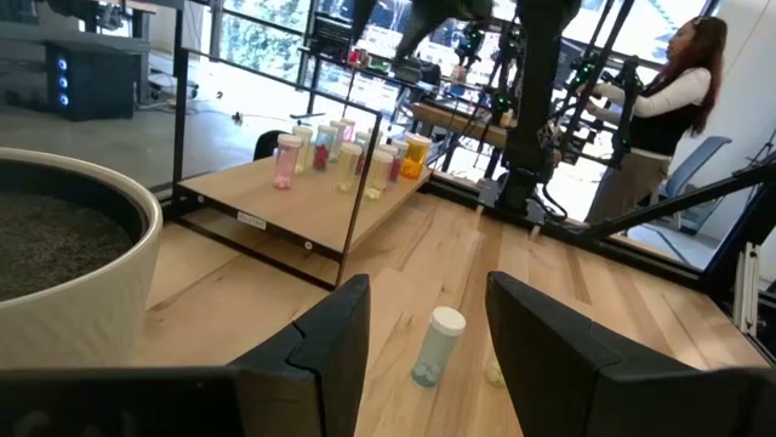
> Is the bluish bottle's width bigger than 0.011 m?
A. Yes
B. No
A
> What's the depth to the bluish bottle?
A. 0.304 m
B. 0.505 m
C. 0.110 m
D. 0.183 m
A
